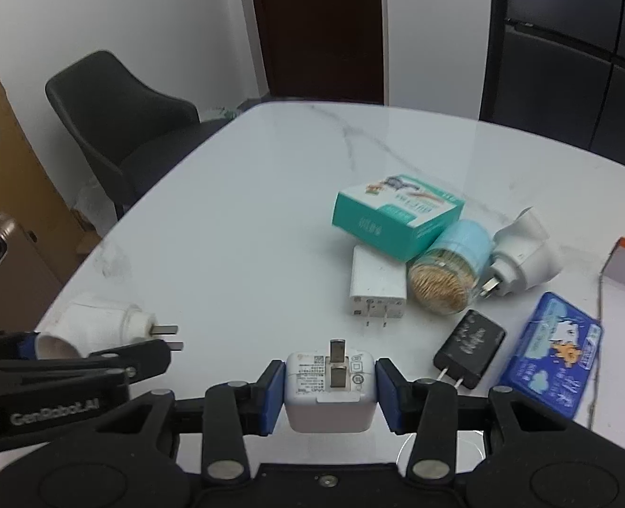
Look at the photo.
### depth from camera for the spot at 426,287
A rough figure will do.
I'd estimate 25 cm.

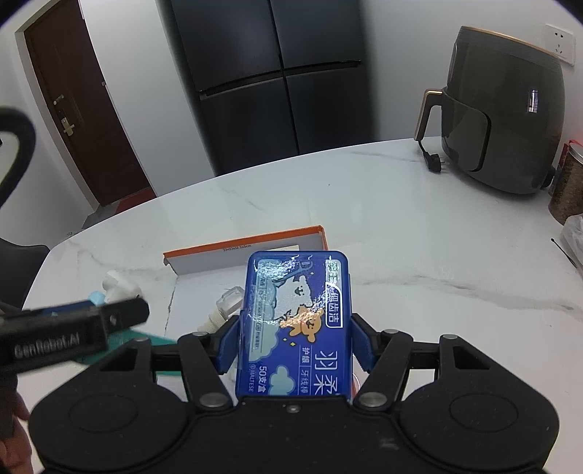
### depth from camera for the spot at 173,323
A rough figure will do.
I'd estimate 34 cm.

